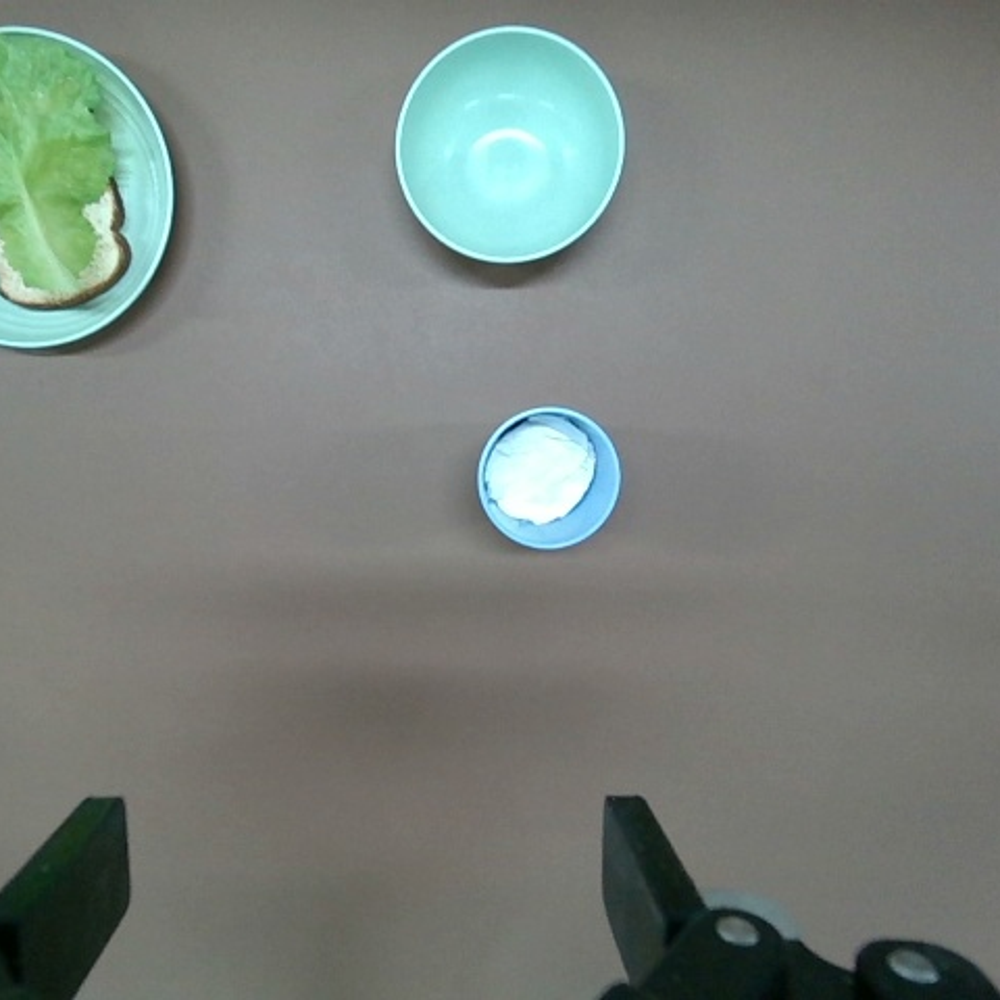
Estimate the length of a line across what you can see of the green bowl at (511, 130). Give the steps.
Real span ≈ 13.9 cm
Opposite edges: (396, 143), (623, 143)
Span in pixels = 623 - 396 = 227 px
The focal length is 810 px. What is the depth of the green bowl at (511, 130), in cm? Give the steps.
Distance = focal length * real span / span in pixels = 810 * 13.9 / 227 = 49.6 cm
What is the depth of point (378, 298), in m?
0.543
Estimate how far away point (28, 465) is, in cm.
56.7
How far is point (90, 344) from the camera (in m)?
0.555
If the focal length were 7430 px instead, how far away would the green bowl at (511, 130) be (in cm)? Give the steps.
Distance = focal length * real span / span in pixels = 7430 * 13.9 / 227 = 455.0 cm
